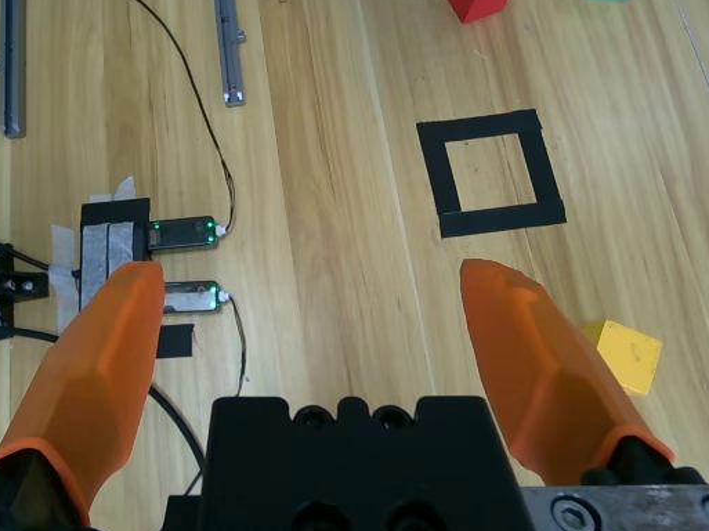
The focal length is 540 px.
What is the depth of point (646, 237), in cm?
42.6
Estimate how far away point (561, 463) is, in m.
0.10
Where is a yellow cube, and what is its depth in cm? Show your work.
Location: (630, 351)
Edge pixels: (611, 321), (652, 380)
Span in the image = √((652 - 611)² + (380 - 321)²) = 72 px
True span ≈ 4.6 cm
Depth = focal length × true span / span in the image = 540 × 4.6 / 72 = 34.5 cm
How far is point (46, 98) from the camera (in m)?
0.47
